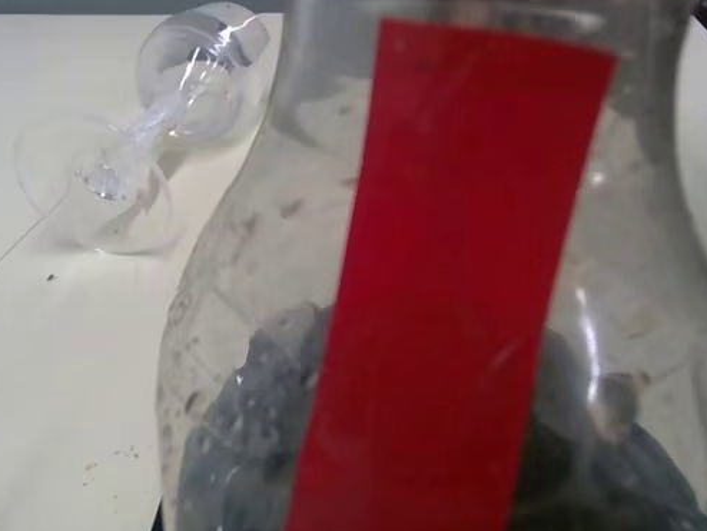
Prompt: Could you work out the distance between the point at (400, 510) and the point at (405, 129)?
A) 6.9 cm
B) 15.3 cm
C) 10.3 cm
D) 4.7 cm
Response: A

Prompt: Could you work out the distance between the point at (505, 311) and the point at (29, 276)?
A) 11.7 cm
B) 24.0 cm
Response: B

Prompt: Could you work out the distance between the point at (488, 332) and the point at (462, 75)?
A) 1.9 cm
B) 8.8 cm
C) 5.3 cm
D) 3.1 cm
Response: C

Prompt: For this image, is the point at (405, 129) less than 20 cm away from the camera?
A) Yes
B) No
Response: A

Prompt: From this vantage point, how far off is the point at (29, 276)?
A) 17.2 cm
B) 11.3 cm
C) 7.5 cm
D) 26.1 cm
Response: D

